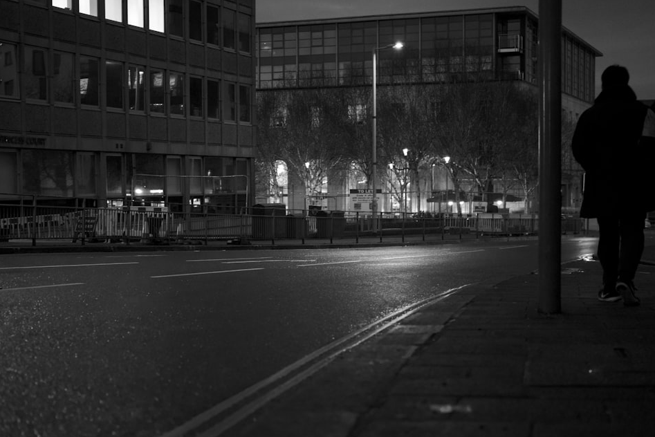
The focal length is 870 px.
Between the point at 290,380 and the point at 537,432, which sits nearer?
the point at 537,432

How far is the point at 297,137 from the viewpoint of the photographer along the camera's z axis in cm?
7183

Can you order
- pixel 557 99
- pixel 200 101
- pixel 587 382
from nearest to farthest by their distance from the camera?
pixel 587 382 → pixel 557 99 → pixel 200 101

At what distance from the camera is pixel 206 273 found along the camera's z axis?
41.0 ft

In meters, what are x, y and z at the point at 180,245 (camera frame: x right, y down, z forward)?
(-4.46, 0.81, 26.34)

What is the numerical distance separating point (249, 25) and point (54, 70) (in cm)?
1234

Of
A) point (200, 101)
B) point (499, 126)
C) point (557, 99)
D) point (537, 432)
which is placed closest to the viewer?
point (537, 432)

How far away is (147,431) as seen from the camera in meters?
3.93

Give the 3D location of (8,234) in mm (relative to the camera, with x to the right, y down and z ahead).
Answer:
(-8058, 411, 21944)

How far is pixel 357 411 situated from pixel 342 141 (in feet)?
219

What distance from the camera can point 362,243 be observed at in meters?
32.2

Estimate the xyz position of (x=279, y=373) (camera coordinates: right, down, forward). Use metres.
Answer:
(-0.29, 0.91, 5.12)

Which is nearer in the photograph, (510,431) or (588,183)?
(510,431)

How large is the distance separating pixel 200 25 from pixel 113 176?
8734 mm

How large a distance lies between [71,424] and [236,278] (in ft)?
25.1

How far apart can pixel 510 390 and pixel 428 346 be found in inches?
54.9

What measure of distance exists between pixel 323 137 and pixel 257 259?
5504 centimetres

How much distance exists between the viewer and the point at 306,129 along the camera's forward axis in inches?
2814

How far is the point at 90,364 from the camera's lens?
5.48 m

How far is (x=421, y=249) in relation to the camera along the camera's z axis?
82.9 feet

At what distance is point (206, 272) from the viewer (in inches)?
497

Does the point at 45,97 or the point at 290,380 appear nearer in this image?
the point at 290,380

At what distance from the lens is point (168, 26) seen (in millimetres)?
37810
